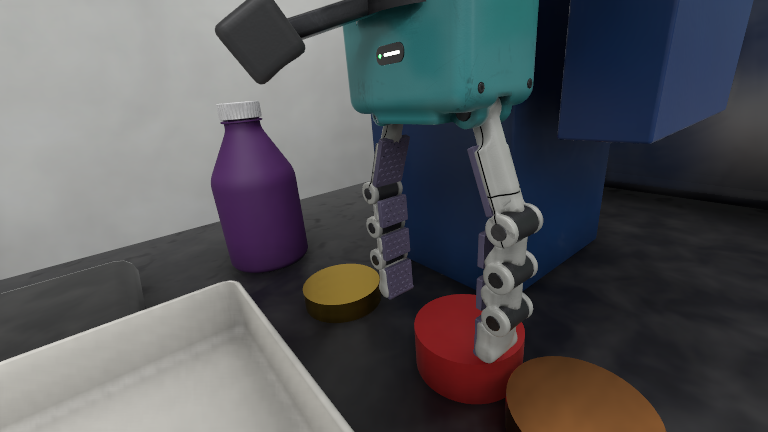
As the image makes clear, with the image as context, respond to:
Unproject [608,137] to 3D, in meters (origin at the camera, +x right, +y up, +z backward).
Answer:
(0.128, 0.045, -0.192)

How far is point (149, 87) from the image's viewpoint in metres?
0.871

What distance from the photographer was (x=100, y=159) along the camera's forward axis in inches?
33.21

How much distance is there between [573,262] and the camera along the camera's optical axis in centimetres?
34.2

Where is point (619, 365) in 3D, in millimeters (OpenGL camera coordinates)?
(152, -97, -218)

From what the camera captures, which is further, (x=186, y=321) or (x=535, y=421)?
(x=186, y=321)

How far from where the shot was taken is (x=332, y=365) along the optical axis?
0.238 meters

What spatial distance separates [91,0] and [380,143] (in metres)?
0.990

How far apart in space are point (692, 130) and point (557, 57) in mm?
302

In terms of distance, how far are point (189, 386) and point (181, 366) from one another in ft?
0.066

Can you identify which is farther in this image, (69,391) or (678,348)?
(678,348)

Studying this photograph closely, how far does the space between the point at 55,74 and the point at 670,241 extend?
3.868 feet

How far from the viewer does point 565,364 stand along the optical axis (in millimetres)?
197

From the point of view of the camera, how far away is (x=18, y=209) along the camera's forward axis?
30.49 inches

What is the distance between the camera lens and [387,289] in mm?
234

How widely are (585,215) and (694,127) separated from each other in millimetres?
213

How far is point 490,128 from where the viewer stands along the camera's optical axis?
5.70 inches

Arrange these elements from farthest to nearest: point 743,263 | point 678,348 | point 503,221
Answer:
point 743,263 > point 678,348 > point 503,221

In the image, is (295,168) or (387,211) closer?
(387,211)

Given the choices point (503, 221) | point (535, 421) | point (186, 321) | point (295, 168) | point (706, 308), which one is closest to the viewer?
point (503, 221)

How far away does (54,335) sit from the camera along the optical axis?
0.786 ft

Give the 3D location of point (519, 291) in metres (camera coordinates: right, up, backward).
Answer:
(0.064, -0.036, -0.159)

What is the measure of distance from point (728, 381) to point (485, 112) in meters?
0.224
